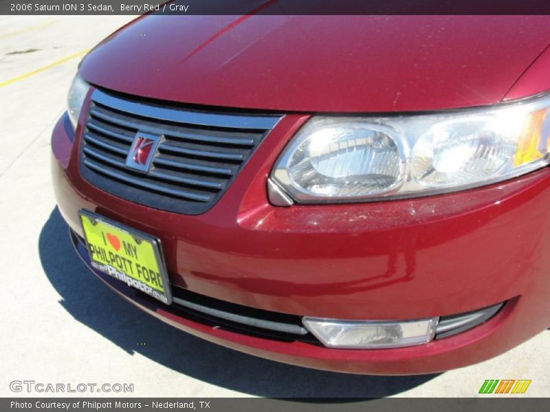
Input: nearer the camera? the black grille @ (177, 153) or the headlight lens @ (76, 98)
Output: black grille
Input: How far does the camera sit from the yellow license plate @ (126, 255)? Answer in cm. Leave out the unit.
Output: 176.3
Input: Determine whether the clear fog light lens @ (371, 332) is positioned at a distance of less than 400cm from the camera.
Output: yes
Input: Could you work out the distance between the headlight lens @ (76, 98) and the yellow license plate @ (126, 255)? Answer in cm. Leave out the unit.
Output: 47.0
